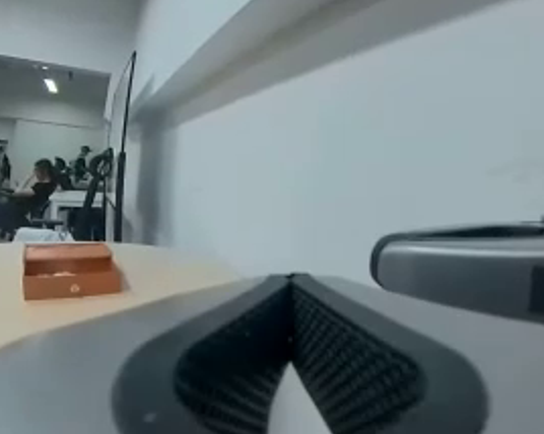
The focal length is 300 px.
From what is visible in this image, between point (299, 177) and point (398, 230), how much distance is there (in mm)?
305

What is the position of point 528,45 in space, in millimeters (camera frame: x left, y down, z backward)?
(-375, -223, -309)

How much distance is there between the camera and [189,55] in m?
0.997

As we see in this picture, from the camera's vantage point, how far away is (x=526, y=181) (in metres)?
0.357

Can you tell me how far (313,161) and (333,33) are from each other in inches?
12.49

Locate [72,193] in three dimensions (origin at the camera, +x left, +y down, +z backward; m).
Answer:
(2.126, -0.153, -2.999)

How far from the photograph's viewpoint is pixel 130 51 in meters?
3.007

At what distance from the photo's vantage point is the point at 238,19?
0.699m

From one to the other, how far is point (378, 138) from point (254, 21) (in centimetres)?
48.5

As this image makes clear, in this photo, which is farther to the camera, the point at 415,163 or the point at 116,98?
the point at 116,98

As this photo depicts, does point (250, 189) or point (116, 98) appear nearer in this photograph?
point (250, 189)

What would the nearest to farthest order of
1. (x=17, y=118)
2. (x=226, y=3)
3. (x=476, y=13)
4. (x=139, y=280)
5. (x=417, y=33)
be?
(x=476, y=13) < (x=417, y=33) < (x=226, y=3) < (x=139, y=280) < (x=17, y=118)

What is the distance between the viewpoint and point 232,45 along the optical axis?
34.91 inches

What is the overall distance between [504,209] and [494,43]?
0.845 feet

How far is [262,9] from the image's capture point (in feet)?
2.112

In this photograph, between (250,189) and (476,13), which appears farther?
(250,189)

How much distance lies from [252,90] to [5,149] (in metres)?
5.913

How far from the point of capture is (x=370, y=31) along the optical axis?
53.8 centimetres

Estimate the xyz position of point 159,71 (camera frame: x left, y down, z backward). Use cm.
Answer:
(61.3, -74.1, -144.3)

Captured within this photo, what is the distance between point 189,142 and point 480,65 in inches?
52.68

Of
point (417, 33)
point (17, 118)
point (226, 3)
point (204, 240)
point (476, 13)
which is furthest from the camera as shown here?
point (17, 118)

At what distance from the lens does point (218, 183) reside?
3.889 ft

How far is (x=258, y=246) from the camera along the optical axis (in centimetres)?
95.1
